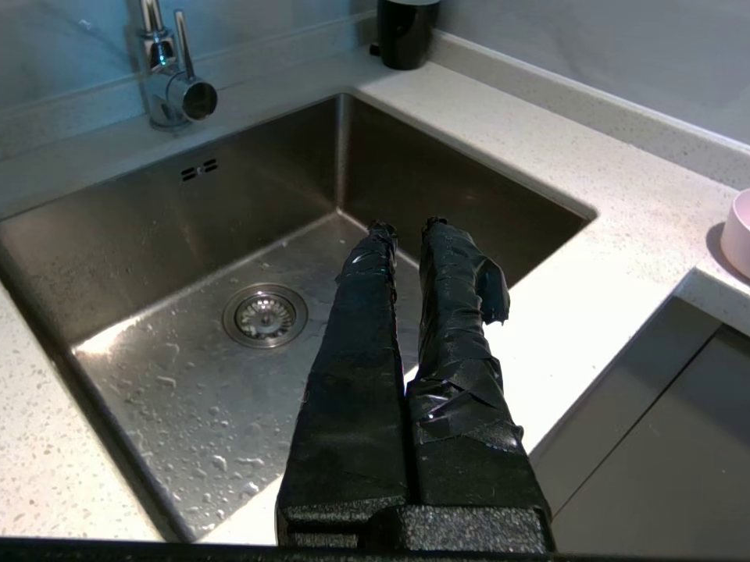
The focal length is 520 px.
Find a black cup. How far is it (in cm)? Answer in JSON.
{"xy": [405, 30], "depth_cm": 71.8}
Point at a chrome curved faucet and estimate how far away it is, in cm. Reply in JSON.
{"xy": [172, 77], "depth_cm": 54.7}
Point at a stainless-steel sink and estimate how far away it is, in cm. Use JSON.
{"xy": [98, 258], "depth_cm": 58.9}
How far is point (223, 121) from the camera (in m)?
0.646
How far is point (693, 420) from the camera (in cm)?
57.0
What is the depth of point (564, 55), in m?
0.652
